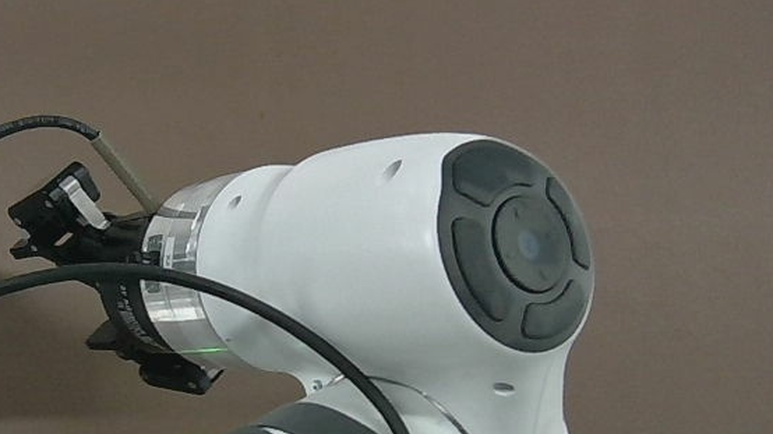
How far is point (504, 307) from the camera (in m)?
0.291
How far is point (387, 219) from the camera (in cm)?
30.1
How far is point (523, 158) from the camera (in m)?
0.311
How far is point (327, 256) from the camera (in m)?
0.322
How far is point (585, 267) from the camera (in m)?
0.313
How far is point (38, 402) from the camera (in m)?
0.849
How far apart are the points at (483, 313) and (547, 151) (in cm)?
64.0
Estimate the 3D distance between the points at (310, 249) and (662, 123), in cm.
67.4
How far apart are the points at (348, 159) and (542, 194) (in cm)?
6.7
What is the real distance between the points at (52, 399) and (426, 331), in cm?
59.8
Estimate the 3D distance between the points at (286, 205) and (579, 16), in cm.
66.4
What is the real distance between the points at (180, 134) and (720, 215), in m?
0.498
